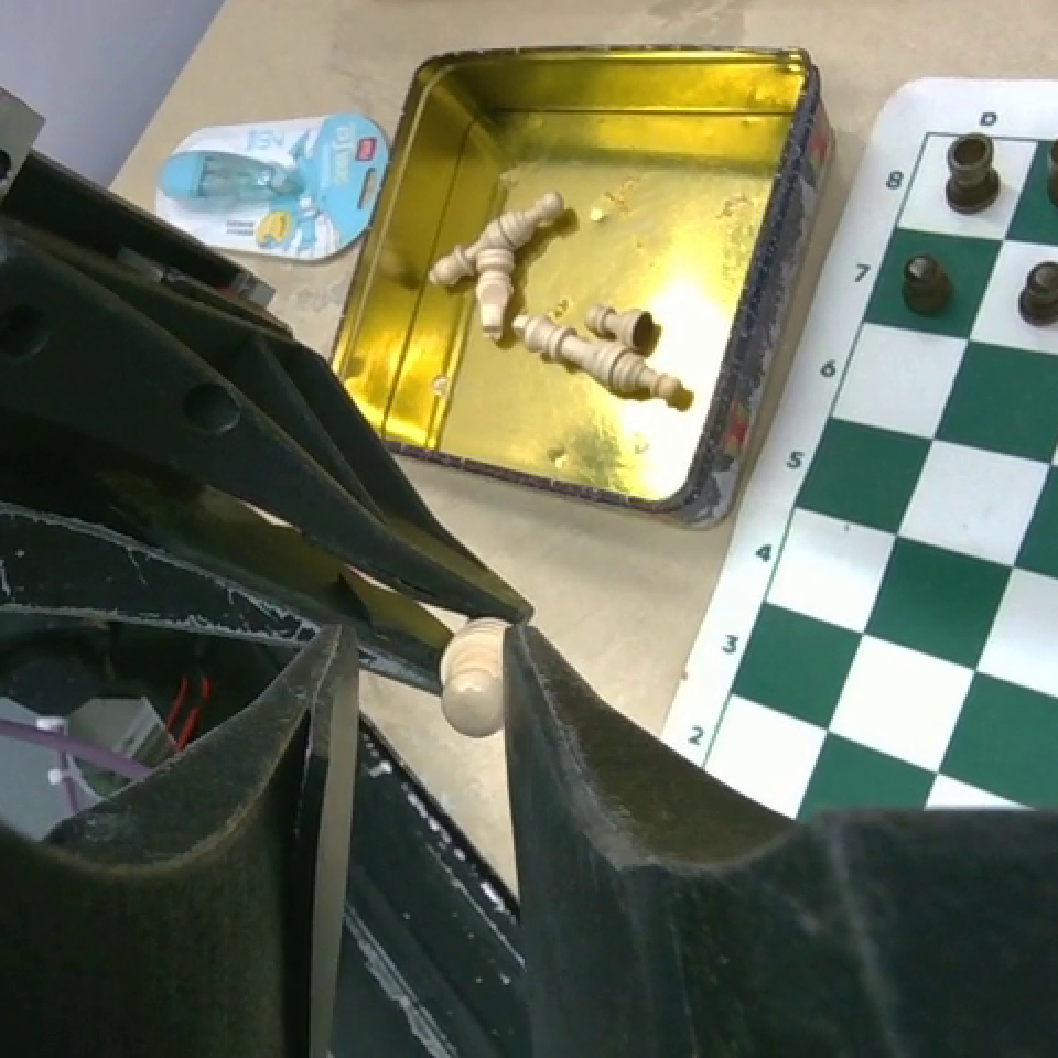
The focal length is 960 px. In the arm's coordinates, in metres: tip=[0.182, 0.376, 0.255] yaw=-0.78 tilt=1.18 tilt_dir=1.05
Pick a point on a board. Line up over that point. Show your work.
Board: at (1028, 622)
Going straight down, the gripper lands at: (779, 702)
Gap right in the picture: about 0.081 m
Gap up in the picture: about 0.023 m
Picture right, in the arm's axes = (cos(yaw), sin(yaw)) = (cos(-0.78), sin(-0.78)) = (0.711, -0.703)
Picture up, in the arm's axes = (-sin(yaw), cos(yaw)) = (0.703, 0.711)
Move = gap right * picture right + gap up * picture up = 0.081 * (0.711, -0.703) + 0.023 * (0.703, 0.711) = (0.074, -0.041) m
New position = tip + move = (0.182, 0.376) + (0.074, -0.041) = (0.256, 0.335) m
Distance to move = sqrt(0.074^2 + (-0.041)^2) = 0.085 m
Already lined up (within 0.02 m)? 0.085 >= 0.02, so no
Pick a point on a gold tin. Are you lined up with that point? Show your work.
Gold tin: at (671, 133)
Going straight down, the gripper lands at: (779, 702)
Gap right in the picture: about -0.023 m
Gap up in the picture: about 0.234 m
Picture right, in the arm's axes = (cos(yaw), sin(yaw)) = (cos(-0.78), sin(-0.78)) = (0.711, -0.703)
Picture up, in the arm's axes = (-sin(yaw), cos(yaw)) = (0.703, 0.711)
Move = gap right * picture right + gap up * picture up = -0.023 * (0.711, -0.703) + 0.234 * (0.703, 0.711) = (0.148, 0.183) m
New position = tip + move = (0.182, 0.376) + (0.148, 0.183) = (0.330, 0.559) m
Distance to move = sqrt(0.148^2 + 0.183^2) = 0.235 m
Lined up (within 0.02 m)? 0.235 >= 0.02, so no
